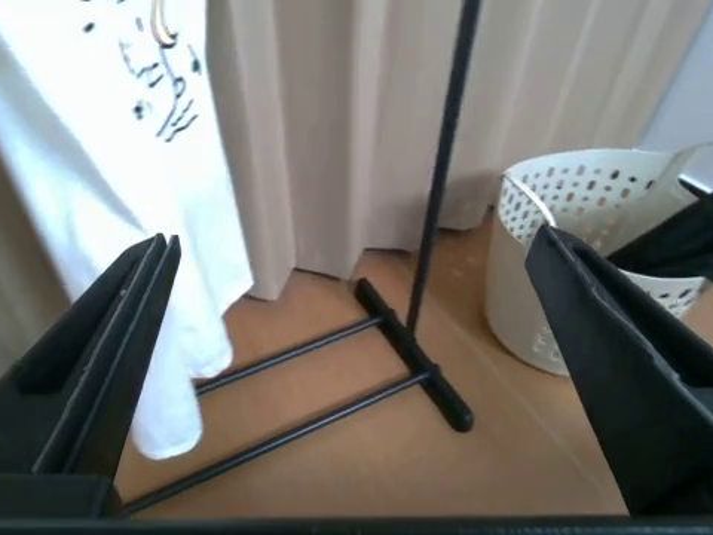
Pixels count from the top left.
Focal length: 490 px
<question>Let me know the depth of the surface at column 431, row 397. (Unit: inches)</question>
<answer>~38.3 inches.</answer>
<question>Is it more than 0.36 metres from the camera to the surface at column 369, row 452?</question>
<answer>Yep.</answer>
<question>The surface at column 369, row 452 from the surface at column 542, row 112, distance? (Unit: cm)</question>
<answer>~88.4 centimetres.</answer>
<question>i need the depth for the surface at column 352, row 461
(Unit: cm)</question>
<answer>~86.6 centimetres.</answer>
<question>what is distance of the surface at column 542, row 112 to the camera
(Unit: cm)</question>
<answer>~119.8 centimetres.</answer>
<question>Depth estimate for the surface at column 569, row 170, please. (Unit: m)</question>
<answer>~1.083 metres.</answer>
